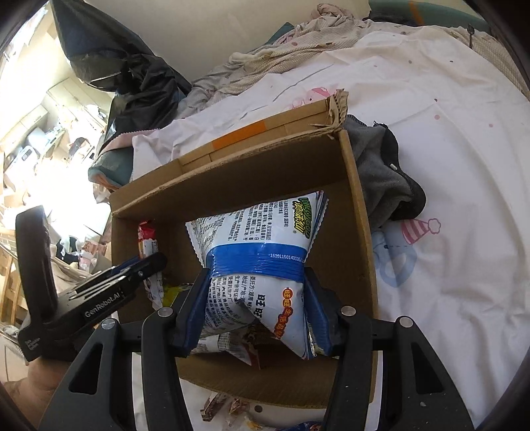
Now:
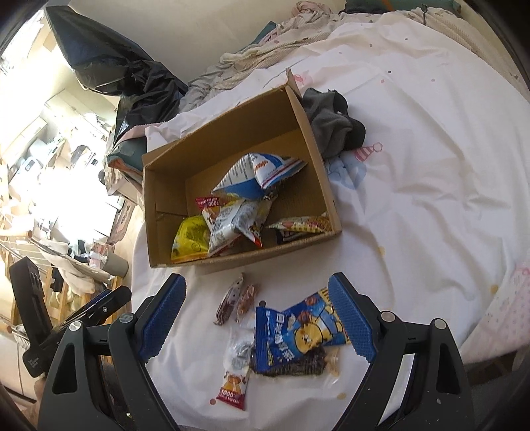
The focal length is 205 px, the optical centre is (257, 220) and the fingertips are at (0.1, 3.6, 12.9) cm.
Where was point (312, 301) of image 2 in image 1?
[317, 430]
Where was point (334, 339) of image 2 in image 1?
out of view
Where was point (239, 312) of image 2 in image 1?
[230, 413]
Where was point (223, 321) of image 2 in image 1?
[212, 416]
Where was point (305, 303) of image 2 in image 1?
[306, 428]
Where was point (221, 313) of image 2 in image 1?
[209, 410]
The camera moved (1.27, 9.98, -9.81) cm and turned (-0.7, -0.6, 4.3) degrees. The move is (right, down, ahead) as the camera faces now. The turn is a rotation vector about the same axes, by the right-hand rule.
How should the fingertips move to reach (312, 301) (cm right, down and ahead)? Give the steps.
In image 1: (317, 430)
Lens distortion: too large to triangulate
Estimated depth: about 20.3 cm
Right of the camera: about 6.0 cm
Down from the camera: about 8.8 cm
From the fingertips = (right, down, depth) - fingertips = (6.0, 8.8, 20.3) - (0.1, 3.6, 12.9) = (5.9, 5.2, 7.4) cm
Between the fingers? no
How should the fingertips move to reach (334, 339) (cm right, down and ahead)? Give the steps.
In image 1: out of view, so can't triangulate
Estimated depth: about 17.5 cm
Right of the camera: about 8.0 cm
Down from the camera: about 12.3 cm
From the fingertips = (right, down, depth) - fingertips = (8.0, 12.3, 17.5) - (0.1, 3.6, 12.9) = (7.9, 8.7, 4.6) cm
Between the fingers? no
